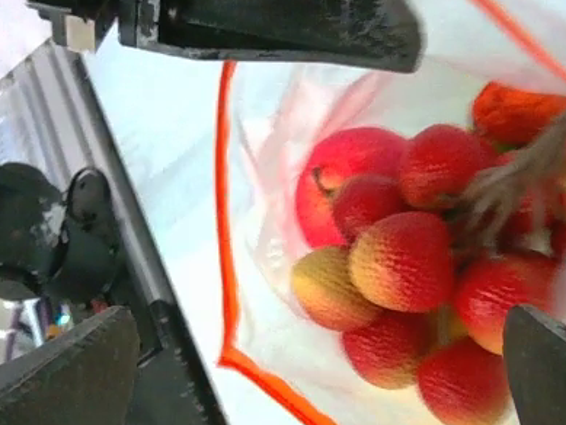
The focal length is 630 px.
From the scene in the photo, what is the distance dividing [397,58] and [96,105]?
20.55 inches

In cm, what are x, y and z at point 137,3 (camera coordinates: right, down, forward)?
(-3.6, -5.2, 16.2)

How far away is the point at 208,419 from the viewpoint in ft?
1.505

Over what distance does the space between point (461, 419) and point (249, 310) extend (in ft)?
0.832

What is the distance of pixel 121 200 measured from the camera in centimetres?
58.0

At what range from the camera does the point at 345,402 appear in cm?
41.8

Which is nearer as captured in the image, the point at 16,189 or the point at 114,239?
the point at 16,189

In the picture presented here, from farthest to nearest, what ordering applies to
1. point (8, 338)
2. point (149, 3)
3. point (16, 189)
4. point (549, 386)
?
point (8, 338), point (16, 189), point (149, 3), point (549, 386)

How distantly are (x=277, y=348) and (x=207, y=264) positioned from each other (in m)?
0.099

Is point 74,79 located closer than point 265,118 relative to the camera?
No

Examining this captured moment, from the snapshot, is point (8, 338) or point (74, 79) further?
point (74, 79)

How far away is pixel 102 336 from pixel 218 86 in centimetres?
47.8

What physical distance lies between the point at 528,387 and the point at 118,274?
45.2 centimetres

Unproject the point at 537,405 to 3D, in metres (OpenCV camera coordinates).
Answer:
(0.051, 0.039, 0.120)

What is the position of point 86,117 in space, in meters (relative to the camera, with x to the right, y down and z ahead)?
(-0.197, -0.095, 0.650)

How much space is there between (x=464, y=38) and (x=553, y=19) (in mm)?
65

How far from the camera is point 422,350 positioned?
26.1cm

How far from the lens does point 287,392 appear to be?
440 mm

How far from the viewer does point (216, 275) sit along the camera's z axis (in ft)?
1.661

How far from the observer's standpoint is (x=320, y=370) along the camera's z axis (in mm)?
435

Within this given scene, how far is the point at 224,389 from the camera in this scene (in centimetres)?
46.5

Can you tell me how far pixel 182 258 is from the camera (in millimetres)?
529

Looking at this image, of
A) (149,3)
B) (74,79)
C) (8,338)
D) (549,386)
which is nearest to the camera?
(549,386)
